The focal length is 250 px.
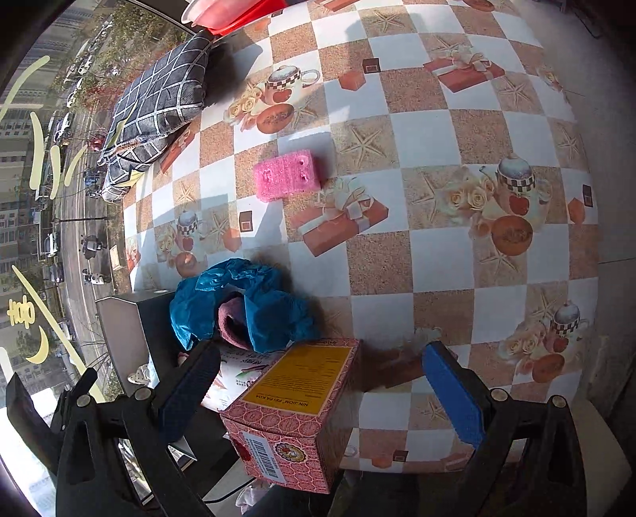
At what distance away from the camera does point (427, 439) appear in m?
0.250

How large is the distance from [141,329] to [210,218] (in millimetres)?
329

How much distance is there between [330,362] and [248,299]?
10.4 centimetres

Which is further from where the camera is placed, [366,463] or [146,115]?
[366,463]

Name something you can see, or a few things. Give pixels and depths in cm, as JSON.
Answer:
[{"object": "table", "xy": [437, 259], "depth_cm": 22.5}]

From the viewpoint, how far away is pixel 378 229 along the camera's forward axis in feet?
0.790

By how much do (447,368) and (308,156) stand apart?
0.737 feet

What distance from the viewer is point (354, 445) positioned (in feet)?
0.941

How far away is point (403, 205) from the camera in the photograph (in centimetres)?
22.8

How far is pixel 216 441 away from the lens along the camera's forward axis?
33.8 cm

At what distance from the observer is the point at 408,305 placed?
0.241 meters

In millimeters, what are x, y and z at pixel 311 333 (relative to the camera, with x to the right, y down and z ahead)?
(-10, 66, 261)

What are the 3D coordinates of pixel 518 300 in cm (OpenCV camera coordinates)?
(21.2, 3.1, 19.8)

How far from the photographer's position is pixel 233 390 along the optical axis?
256 millimetres

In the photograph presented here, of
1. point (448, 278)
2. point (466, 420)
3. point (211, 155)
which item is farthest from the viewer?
point (211, 155)

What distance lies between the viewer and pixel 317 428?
0.438 ft

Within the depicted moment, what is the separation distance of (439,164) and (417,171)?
0.083 feet

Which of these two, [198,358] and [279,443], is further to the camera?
[279,443]
